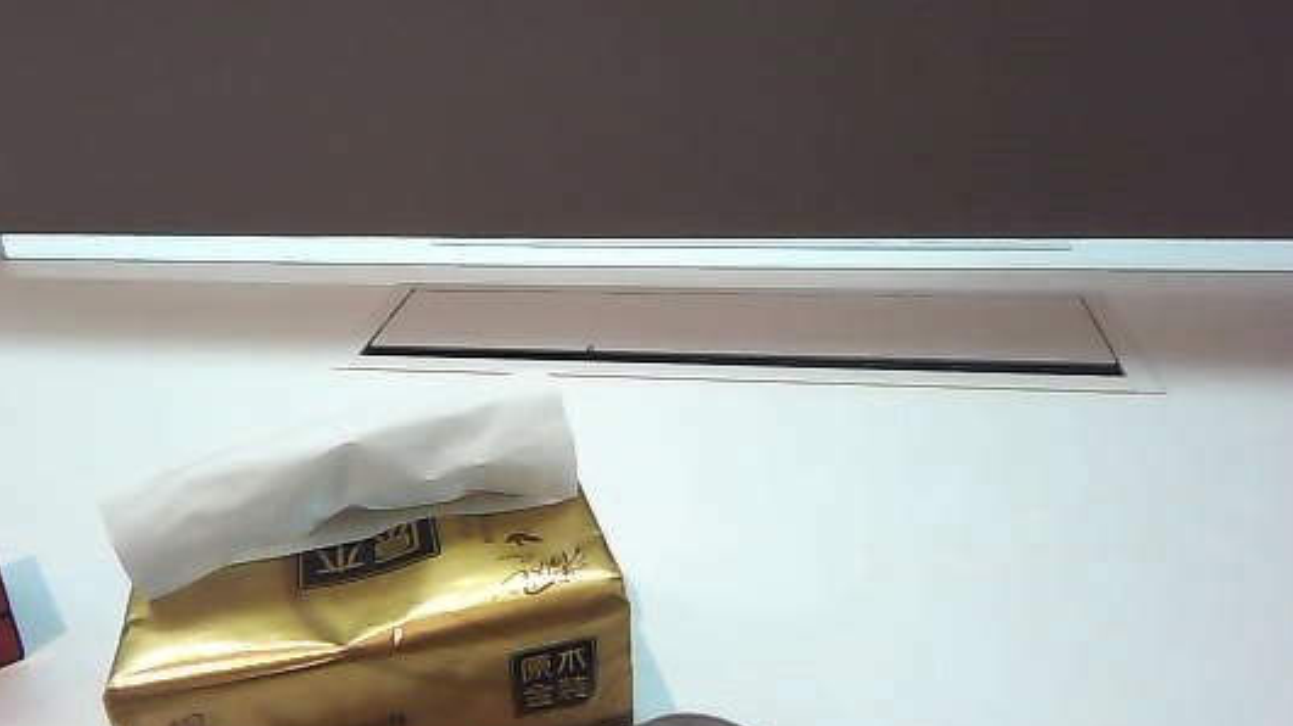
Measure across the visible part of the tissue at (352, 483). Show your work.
Real size ≈ 12.8 cm
Edges: (112, 541), (572, 432)
Size in pixels = sqrt((572 - 112)^2 + (541 - 432)^2) = 473 px
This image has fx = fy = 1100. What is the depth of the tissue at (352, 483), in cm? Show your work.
Depth = focal length * real size / size in pixels = 1100 * 12.8 / 473 = 29.8 cm
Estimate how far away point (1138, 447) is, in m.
0.456
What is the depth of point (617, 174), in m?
0.640
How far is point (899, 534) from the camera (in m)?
0.411
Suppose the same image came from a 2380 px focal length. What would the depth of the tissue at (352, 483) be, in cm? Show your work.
Depth = focal length * real size / size in pixels = 2380 * 12.8 / 473 = 64.4 cm
